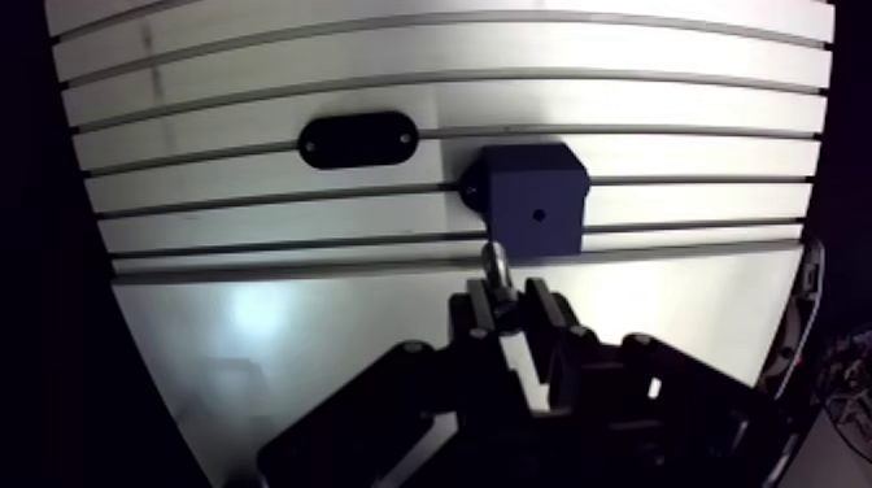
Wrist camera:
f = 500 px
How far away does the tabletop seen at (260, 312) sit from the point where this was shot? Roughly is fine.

50cm

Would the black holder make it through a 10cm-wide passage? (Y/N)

Y

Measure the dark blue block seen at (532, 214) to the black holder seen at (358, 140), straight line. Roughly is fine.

15cm

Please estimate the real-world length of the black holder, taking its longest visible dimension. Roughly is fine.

10cm

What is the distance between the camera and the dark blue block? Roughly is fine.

38cm

